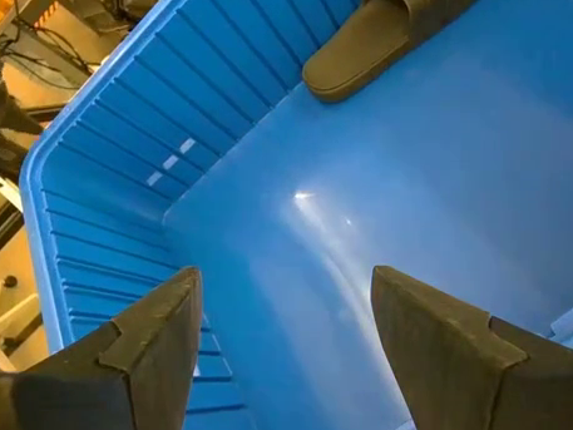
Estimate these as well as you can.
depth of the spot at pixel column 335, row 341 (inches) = 16
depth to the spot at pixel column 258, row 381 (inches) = 17
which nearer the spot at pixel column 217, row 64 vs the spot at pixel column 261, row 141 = spot at pixel column 217, row 64
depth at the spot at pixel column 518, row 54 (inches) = 17
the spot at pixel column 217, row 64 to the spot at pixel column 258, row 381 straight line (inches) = 14
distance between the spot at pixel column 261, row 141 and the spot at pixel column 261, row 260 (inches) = 6
